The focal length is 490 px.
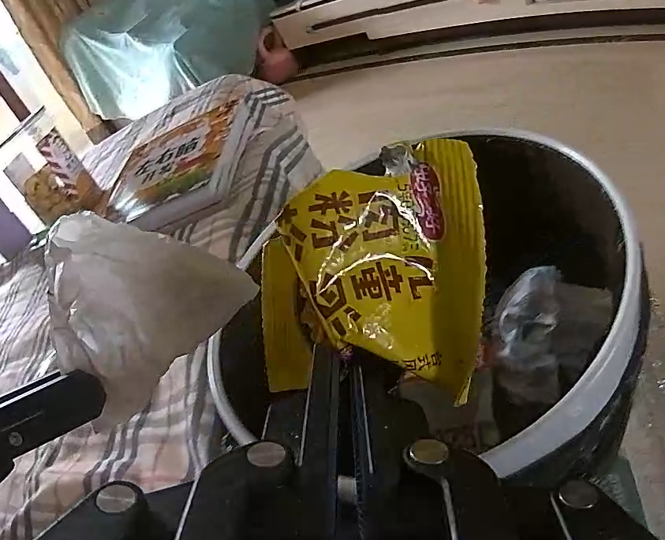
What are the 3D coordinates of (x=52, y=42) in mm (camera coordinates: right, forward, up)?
(-1486, 2043, 1166)

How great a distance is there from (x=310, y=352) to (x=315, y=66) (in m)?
2.110

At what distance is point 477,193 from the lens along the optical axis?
0.110 meters

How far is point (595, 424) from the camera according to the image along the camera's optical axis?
14.0cm

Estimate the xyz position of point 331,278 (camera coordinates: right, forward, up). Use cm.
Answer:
(0.0, 11.4, -0.2)

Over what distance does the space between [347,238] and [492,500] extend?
2.70 inches

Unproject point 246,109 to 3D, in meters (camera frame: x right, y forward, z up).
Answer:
(-0.092, 0.490, 0.169)

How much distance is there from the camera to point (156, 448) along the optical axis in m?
0.235

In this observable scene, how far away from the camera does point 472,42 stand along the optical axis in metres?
1.501

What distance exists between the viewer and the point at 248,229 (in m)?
0.333

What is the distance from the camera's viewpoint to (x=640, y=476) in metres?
0.326

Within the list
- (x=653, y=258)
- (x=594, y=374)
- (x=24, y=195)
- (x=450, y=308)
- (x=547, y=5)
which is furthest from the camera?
(x=547, y=5)

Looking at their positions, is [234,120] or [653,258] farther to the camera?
[653,258]

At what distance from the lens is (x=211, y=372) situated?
0.212 meters

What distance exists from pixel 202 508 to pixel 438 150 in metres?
0.092

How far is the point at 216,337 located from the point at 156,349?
0.247ft

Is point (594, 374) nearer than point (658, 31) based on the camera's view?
Yes

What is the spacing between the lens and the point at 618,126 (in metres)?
0.941

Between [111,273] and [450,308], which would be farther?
[111,273]

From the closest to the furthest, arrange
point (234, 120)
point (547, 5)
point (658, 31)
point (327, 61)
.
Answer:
point (234, 120) < point (658, 31) < point (547, 5) < point (327, 61)

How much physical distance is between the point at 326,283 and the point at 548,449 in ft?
0.292

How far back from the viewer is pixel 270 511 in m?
0.071

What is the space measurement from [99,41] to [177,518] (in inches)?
94.41
